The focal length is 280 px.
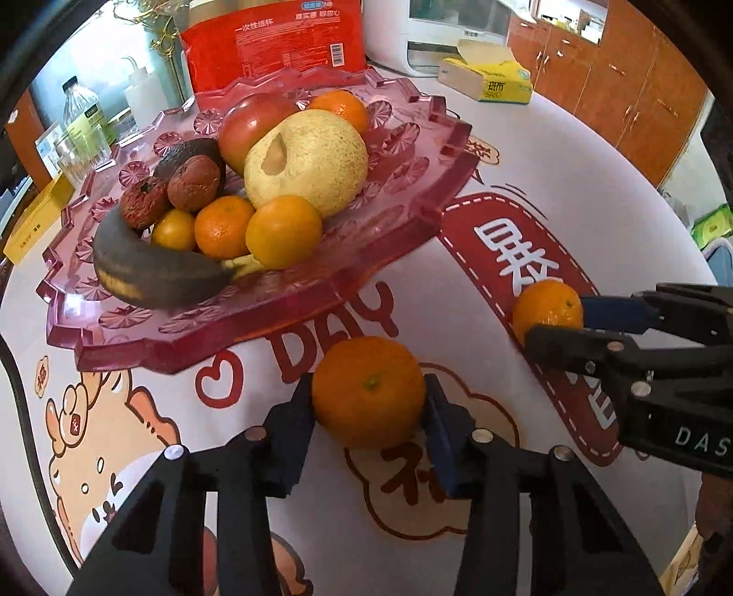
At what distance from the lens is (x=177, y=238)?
0.423ft

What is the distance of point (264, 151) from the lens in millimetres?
127

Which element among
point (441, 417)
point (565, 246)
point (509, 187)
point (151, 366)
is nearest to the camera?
point (151, 366)

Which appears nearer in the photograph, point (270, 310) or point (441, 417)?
point (270, 310)

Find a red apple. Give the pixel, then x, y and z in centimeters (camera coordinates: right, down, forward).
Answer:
[252, 123], at (-7.3, -12.1, 14.2)

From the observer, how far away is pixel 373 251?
77 mm

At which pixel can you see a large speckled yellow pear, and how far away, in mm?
(307, 163), 118 mm

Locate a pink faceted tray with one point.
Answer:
(412, 193)

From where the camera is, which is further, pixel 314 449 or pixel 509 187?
pixel 509 187

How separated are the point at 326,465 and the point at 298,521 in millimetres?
32

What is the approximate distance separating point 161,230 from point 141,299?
5.4 centimetres

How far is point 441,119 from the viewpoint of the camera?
0.128 meters

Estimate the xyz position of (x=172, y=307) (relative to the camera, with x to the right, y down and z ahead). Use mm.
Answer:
(-82, -1, 100)

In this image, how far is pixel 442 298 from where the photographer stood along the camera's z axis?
0.492 feet

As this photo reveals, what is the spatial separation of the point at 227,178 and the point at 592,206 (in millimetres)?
335

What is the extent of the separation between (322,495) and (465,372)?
0.089 m

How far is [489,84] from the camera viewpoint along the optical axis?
0.906 ft

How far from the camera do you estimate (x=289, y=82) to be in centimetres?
18.5

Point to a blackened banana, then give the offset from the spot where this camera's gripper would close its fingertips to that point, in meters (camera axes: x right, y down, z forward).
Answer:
[155, 274], offset (-0.089, -0.050, -0.035)

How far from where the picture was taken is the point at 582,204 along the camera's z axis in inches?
7.97

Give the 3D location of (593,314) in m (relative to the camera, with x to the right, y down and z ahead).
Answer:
(0.124, 0.002, 0.116)
